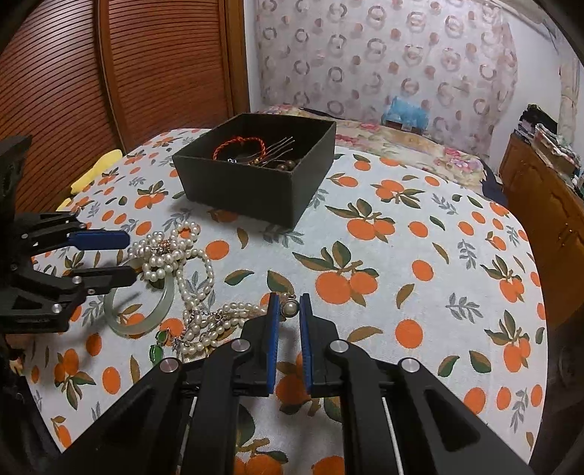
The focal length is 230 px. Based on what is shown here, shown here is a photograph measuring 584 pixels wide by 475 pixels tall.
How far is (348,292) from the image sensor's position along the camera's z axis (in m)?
0.16

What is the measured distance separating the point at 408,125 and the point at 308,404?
194.9cm

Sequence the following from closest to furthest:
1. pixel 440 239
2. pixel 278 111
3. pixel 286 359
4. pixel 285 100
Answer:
1. pixel 286 359
2. pixel 440 239
3. pixel 278 111
4. pixel 285 100

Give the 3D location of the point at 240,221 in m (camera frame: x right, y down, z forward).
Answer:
(-0.047, -0.015, 0.208)

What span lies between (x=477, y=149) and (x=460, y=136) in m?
0.19

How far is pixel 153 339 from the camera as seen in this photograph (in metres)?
0.13

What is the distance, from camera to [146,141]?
0.80 meters

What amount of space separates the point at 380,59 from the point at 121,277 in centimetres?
210.3

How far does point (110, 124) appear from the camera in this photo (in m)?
0.62

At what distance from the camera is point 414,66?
1268 mm

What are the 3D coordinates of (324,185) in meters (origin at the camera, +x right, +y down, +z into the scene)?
(0.035, -0.057, 0.245)

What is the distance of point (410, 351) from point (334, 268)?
83 millimetres

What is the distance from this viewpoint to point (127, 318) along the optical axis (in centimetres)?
13.9

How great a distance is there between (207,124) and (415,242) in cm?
125.7

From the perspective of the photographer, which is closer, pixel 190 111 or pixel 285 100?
pixel 190 111

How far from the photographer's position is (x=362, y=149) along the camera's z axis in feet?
3.24

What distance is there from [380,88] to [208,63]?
138.3 cm

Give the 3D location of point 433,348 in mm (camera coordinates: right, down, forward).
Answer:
(96, 74, 121)

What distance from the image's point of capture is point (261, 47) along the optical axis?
1.64m

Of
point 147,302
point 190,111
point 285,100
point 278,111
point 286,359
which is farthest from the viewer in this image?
point 285,100

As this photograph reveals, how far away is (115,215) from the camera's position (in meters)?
0.23

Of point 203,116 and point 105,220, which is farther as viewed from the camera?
point 203,116

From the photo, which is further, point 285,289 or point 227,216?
point 227,216
